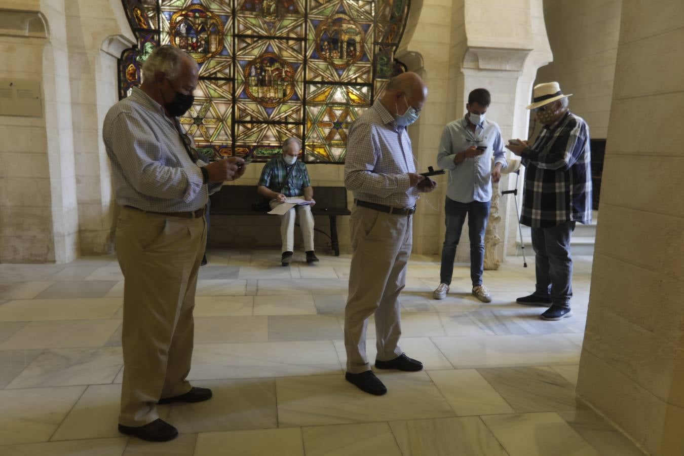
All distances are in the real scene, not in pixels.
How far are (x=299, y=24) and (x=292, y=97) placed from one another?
0.94 metres

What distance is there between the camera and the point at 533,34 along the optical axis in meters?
6.12

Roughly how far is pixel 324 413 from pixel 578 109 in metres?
8.27

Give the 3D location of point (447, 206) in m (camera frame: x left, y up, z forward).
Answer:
(-0.98, 0.20, 4.77)

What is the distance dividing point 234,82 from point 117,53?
1.43 metres

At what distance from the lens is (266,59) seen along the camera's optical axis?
675 cm

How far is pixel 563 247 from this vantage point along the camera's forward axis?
4.22m

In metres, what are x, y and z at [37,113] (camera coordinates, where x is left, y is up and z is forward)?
(3.26, 1.23, 5.46)

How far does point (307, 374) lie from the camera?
3127mm

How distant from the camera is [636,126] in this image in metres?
2.45

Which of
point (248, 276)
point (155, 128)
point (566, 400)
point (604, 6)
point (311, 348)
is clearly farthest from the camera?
point (604, 6)

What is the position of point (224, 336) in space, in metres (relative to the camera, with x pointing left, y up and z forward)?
(0.86, -0.79, 3.72)

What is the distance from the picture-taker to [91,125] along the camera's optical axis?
19.6ft

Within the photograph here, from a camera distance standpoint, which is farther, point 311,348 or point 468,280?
point 468,280

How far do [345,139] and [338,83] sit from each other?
2.47 ft

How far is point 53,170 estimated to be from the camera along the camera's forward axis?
561 centimetres

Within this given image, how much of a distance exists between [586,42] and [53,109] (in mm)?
8172

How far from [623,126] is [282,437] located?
2262mm

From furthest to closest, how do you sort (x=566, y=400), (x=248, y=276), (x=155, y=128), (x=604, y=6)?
(x=604, y=6), (x=248, y=276), (x=566, y=400), (x=155, y=128)

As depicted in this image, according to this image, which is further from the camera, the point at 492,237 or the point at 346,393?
the point at 492,237

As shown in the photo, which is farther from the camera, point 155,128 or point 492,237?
point 492,237

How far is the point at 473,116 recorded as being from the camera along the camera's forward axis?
4.50 metres

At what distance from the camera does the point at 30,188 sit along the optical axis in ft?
18.3
